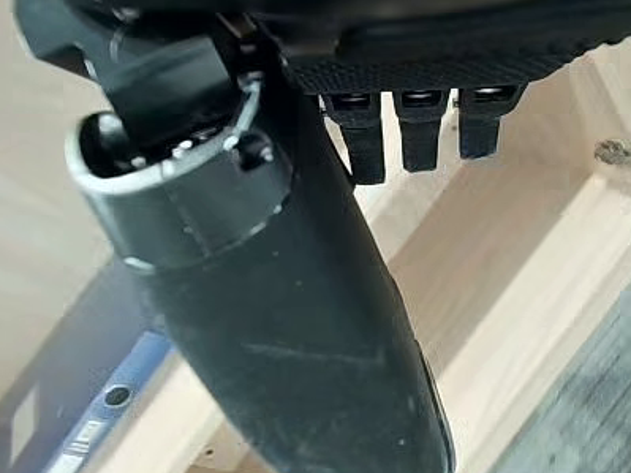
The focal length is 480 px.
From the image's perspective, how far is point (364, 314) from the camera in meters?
0.071

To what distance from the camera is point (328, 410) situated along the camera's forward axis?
78 mm

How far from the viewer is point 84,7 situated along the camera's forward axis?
53mm

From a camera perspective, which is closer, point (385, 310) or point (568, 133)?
point (385, 310)

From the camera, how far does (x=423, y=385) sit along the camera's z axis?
86 mm

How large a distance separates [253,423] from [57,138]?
532 mm

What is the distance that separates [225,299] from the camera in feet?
0.211

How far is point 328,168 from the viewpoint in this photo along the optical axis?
0.068 meters

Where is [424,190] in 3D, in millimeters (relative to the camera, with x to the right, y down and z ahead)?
(162, -69, 695)

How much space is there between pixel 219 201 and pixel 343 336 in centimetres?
2.7

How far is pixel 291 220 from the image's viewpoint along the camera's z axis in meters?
0.062

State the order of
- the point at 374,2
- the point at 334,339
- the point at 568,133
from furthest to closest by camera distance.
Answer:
the point at 568,133
the point at 334,339
the point at 374,2

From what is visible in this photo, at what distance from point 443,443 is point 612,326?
1.820 feet

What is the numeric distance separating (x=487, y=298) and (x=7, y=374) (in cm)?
58.3

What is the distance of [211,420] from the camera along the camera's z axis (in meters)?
0.369

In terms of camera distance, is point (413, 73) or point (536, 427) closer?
point (413, 73)

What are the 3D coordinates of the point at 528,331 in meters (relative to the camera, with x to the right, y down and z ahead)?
(0.254, 0.112, 0.557)

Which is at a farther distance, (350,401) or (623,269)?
(623,269)

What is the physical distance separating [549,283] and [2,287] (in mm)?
621

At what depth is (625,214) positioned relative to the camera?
0.515m

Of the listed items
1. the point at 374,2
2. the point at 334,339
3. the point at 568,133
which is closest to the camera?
the point at 374,2

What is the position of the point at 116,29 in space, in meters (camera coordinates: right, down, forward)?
(-0.022, -0.023, 0.055)

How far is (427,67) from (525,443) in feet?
2.032
